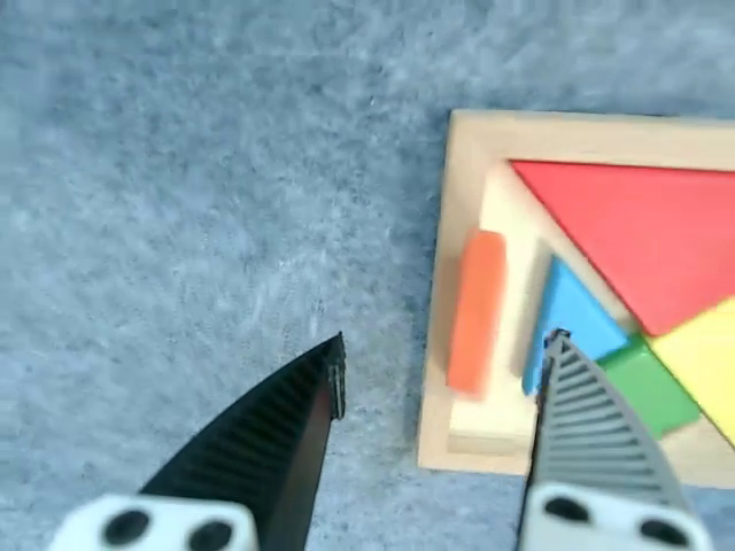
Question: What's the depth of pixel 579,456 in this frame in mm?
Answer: 85

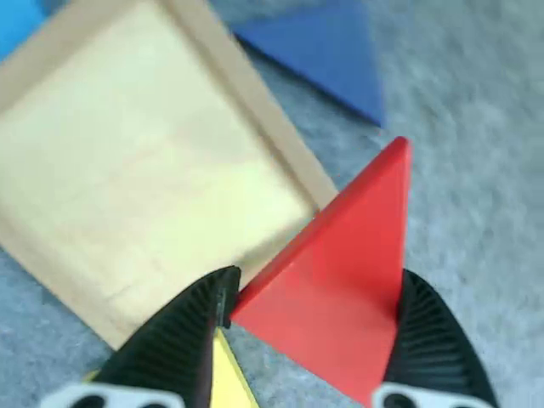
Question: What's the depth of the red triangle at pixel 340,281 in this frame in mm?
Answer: 103

